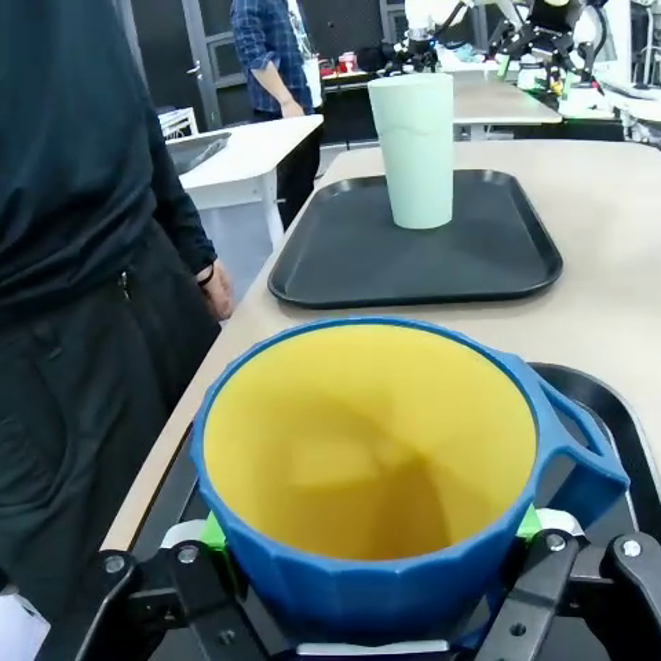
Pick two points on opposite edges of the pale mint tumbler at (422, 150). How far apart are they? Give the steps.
Actual size ≈ 7.4 cm
Opposite edges: (383, 156), (453, 146)
Apparent size = √((453 - 383)² + (156 - 146)²) = 71 px
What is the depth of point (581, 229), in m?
0.49
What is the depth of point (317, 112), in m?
2.10
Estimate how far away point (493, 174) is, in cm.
63.4
